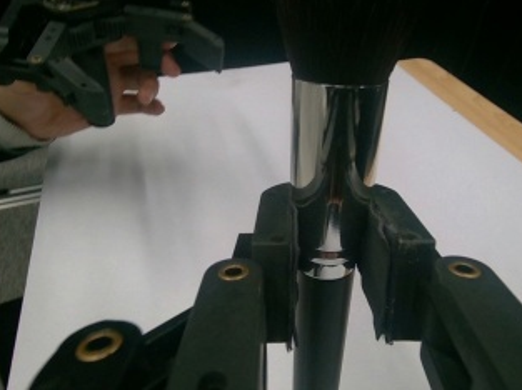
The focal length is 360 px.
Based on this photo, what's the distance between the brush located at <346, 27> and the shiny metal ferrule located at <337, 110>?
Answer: About 0.017 metres
